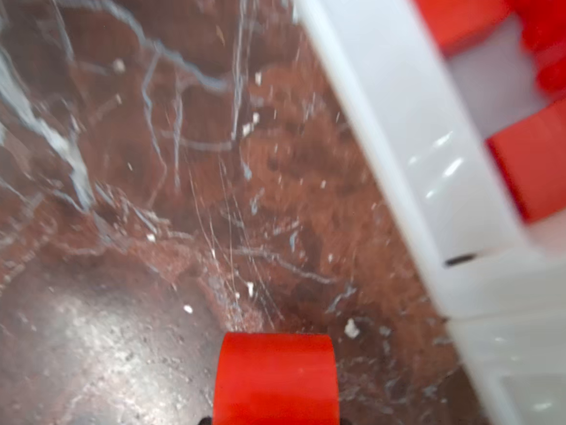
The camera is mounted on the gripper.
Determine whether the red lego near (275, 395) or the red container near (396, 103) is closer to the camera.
the red lego
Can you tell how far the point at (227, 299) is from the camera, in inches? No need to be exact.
about 5 in
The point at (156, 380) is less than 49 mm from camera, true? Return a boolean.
false
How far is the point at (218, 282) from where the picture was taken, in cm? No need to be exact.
about 13 cm
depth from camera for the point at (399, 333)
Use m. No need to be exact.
about 0.13 m
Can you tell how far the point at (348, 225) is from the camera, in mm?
about 132 mm
